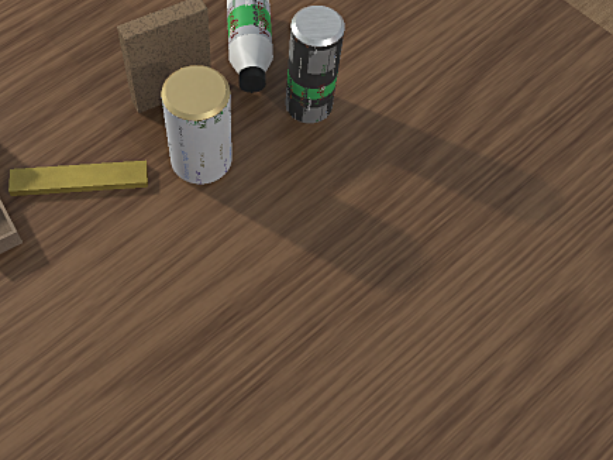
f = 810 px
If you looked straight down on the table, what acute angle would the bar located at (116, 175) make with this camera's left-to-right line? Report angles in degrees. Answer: 6 deg
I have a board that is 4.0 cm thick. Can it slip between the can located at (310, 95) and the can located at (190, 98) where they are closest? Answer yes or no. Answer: yes
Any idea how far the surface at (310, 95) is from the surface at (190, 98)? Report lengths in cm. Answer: 15.0 cm
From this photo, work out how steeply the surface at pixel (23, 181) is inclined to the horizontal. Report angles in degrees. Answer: 0 deg
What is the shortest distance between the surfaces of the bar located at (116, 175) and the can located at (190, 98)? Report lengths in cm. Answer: 2.6 cm
